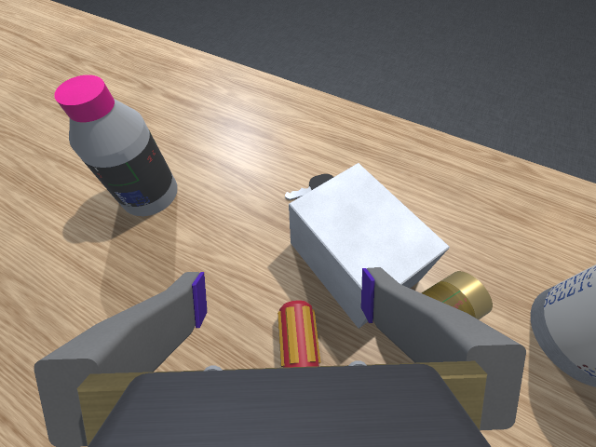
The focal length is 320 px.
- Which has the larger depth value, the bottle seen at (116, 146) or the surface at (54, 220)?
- The surface at (54, 220) is further away.
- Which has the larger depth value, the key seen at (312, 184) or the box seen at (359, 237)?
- The key is further away.
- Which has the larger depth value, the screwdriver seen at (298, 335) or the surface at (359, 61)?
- The surface at (359, 61) is further away.
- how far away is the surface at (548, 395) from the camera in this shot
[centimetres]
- 20.5 cm, roughly.
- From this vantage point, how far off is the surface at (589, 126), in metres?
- Maybe 1.490 m.
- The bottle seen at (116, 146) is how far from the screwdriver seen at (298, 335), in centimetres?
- Around 17.4 cm.
